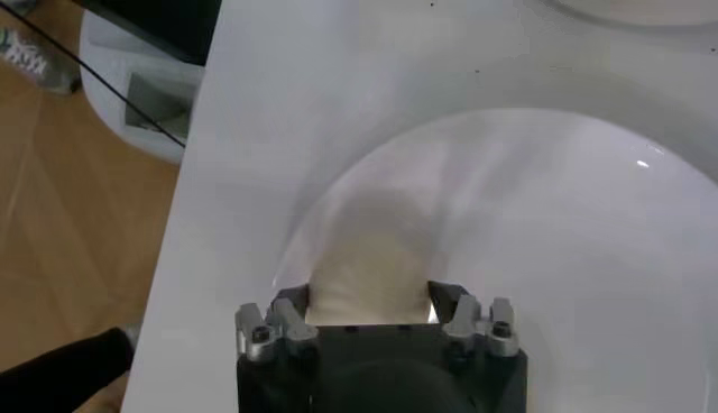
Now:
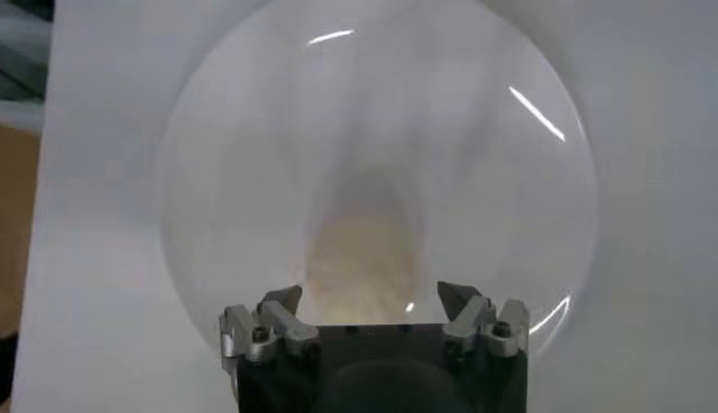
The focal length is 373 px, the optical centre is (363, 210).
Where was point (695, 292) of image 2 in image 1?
out of view
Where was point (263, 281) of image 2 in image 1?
out of view
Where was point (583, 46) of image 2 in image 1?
out of view
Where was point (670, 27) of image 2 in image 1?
out of view
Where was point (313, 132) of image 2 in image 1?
[433, 271]
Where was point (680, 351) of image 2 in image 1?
out of view
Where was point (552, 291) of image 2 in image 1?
out of view
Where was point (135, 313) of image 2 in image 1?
out of view
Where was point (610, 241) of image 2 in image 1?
out of view
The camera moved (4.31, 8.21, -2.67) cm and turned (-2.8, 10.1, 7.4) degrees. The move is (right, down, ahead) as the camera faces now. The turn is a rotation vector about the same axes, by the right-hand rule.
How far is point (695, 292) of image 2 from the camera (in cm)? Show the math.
Match in image 1: out of view, so can't triangulate
Depth by eye ~ 30.7 cm
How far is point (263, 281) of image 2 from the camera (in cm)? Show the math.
Match in image 1: out of view, so can't triangulate
Depth by eye ~ 27.2 cm
